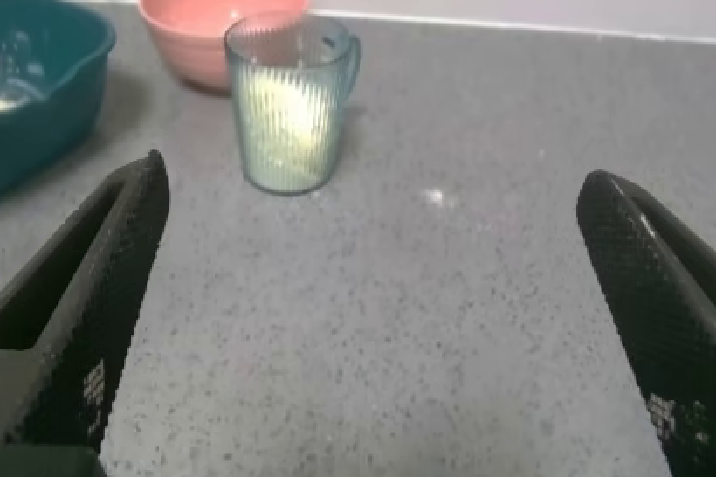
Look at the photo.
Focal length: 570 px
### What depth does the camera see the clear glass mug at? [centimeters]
Roughly 34.7 cm from the viewpoint.

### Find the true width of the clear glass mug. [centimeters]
7.4 cm, roughly.

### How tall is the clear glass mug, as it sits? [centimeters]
It stands 10.9 cm high.

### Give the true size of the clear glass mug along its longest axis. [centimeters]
It measures roughly 12.9 cm.

